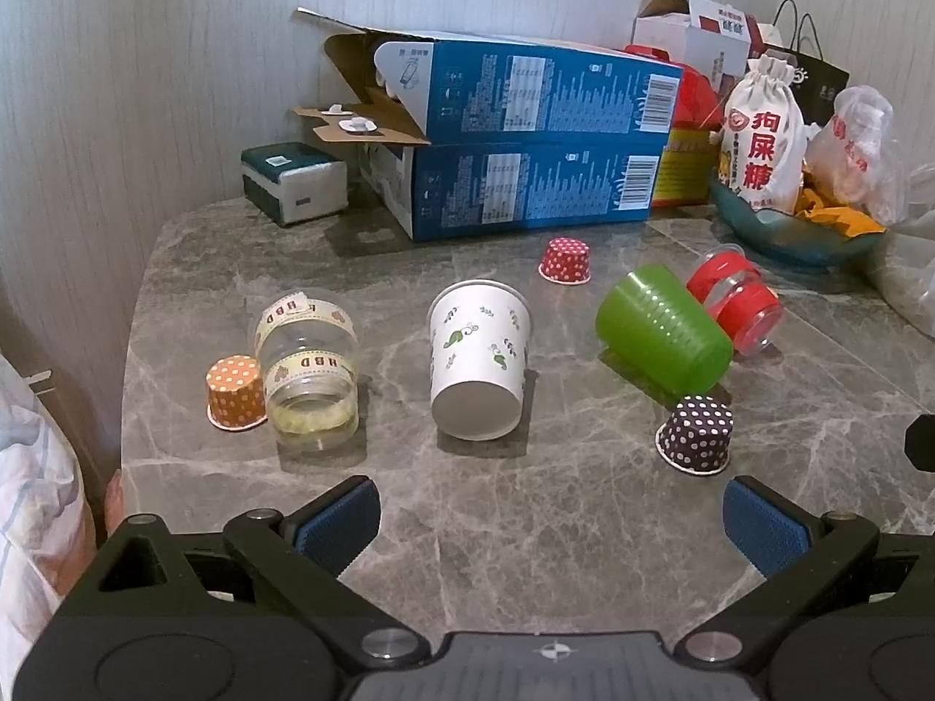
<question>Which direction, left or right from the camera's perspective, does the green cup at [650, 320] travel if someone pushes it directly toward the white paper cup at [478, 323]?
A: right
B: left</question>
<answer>B</answer>
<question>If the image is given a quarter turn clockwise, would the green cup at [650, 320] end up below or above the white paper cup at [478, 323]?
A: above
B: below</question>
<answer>B</answer>
